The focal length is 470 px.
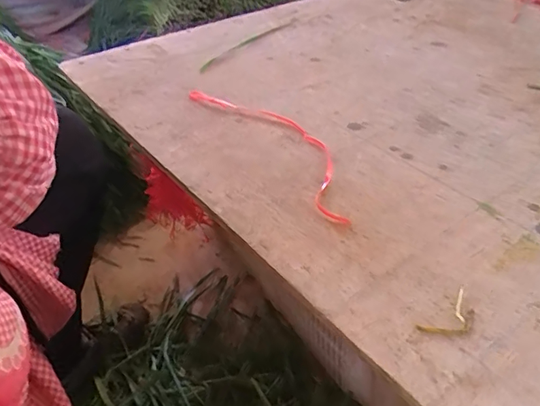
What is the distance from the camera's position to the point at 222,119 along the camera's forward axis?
1.913ft

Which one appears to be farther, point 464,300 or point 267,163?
point 267,163

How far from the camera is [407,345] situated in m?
0.333

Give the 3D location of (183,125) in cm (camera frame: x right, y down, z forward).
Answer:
(-10.4, -9.4, 57.1)

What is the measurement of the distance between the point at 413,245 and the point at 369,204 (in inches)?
2.63

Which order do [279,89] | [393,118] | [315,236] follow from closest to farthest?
[315,236] → [393,118] → [279,89]

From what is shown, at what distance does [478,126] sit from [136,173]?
0.673 metres

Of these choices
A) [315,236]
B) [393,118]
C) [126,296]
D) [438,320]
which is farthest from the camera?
[126,296]

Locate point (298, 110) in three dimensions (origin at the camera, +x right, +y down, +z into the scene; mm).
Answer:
(36, -116, 591)

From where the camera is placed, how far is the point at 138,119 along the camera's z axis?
580mm

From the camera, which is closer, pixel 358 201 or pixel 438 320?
pixel 438 320

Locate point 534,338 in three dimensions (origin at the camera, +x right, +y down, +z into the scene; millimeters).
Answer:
(188, 96, 335)

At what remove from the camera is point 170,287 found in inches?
34.51

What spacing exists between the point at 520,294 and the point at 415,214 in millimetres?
112

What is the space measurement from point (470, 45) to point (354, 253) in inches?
21.86

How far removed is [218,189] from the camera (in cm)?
47.5

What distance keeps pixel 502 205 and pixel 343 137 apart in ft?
0.610

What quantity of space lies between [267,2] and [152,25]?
0.352 m

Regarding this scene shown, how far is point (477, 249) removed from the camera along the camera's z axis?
1.318ft

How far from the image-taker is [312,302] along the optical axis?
0.367 m

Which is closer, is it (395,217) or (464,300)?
(464,300)

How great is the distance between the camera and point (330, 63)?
726 millimetres

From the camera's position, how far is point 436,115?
586 mm
